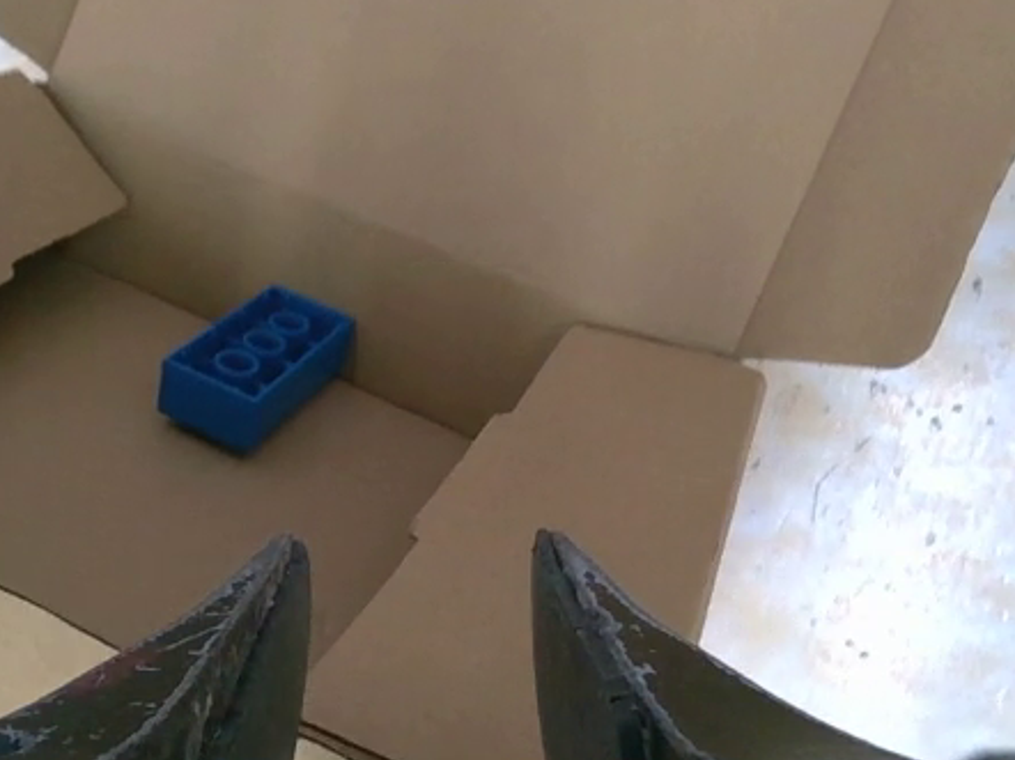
### Judging by the image, how wide do you think the blue block is?
1.4 in

